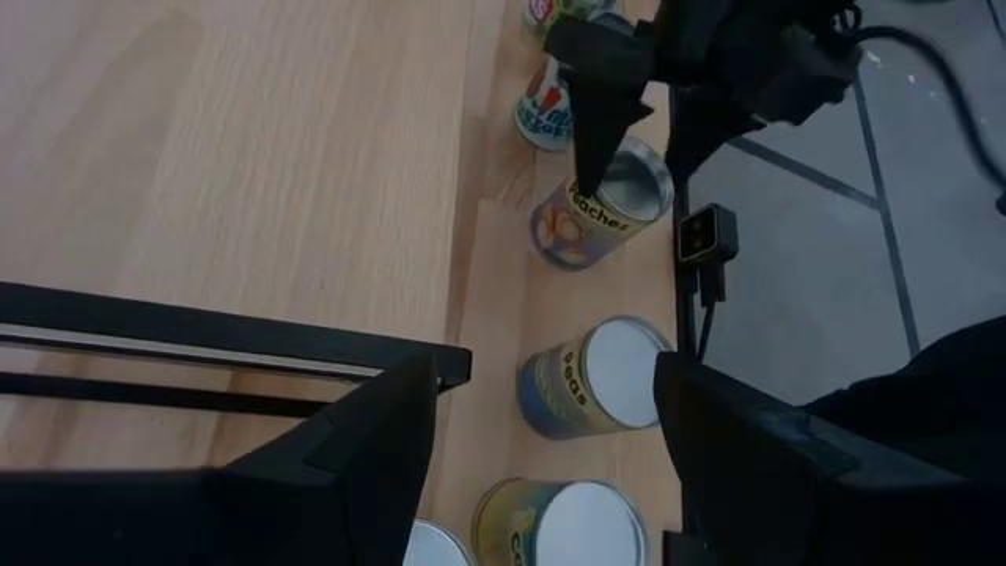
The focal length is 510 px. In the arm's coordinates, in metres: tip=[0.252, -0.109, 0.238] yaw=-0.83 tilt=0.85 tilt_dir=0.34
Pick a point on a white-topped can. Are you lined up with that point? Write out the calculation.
White-topped can: at (585, 382)
Spot straight below the gripper: (426, 437)
Error right in the picture ~ 0.106 m
Error up in the picture ~ 0.042 m
Picture right, in the arm's axes = (cos(yaw), sin(yaw)) = (cos(-0.83), sin(-0.83)) = (0.675, -0.738)
Picture up, in the arm's axes = (-sin(yaw), cos(yaw)) = (0.738, 0.675)
Move = error right * picture right + error up * picture up = 0.106 * (0.675, -0.738) + 0.042 * (0.738, 0.675) = (0.103, -0.050) m
Goal = tip + move = (0.252, -0.109) + (0.103, -0.050) = (0.355, -0.159) m
Length of the move = sqrt(0.103**2 + (-0.050)**2) = 0.114 m
Lined up (within 0.02 m)? 0.114 >= 0.02, so no
